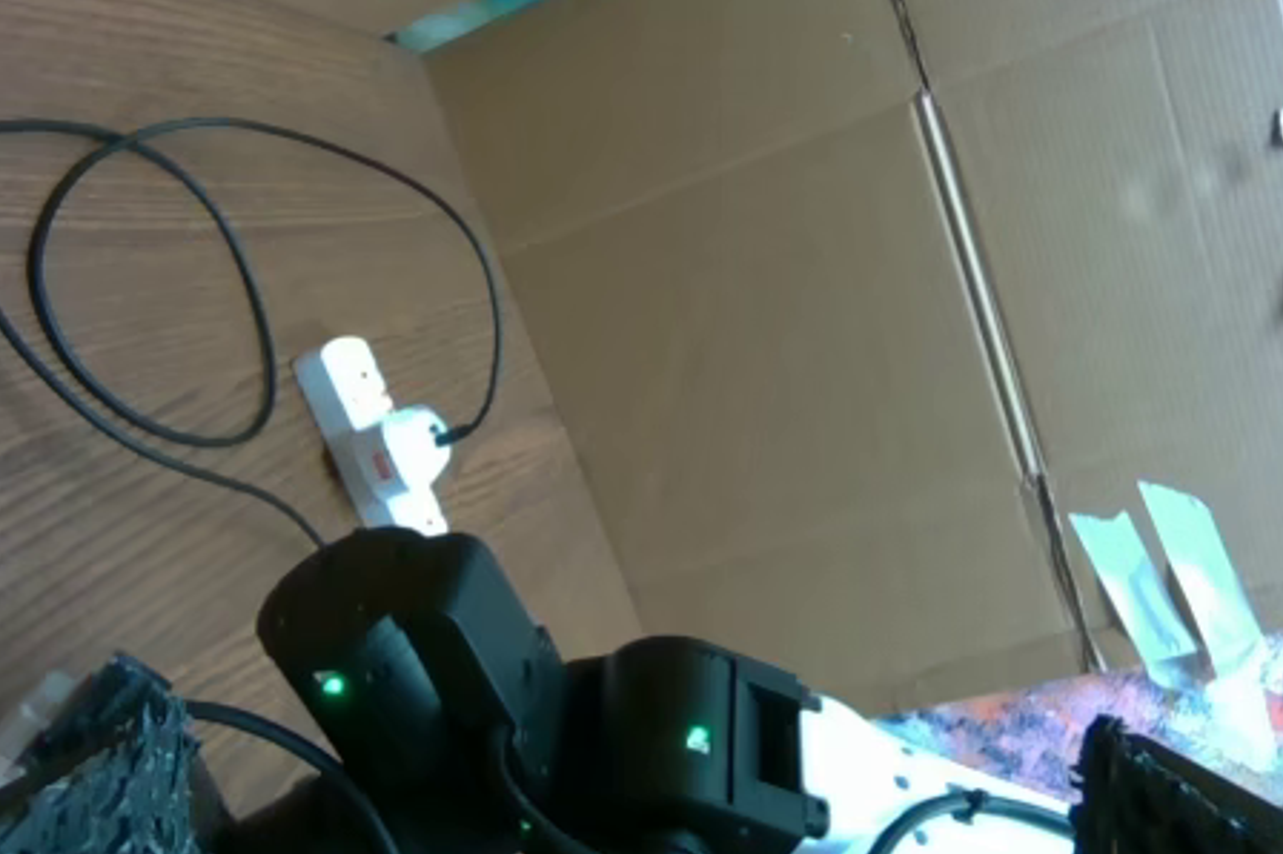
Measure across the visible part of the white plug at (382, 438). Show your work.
True size ≈ 6.7 cm
Endpoints: (336, 460), (435, 415)
Size in pixels = √((435 - 336)² + (460 - 415)²) = 109 px
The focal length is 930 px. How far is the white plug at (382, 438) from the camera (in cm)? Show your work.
Depth = focal length · true size / size in pixels = 930 · 6.7 / 109 = 57.2 cm
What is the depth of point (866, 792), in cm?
29.8
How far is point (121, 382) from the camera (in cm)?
44.9
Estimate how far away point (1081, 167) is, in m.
0.828
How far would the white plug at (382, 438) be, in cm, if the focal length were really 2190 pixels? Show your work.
Depth = focal length · true size / size in pixels = 2190 · 6.7 / 109 = 134.6 cm
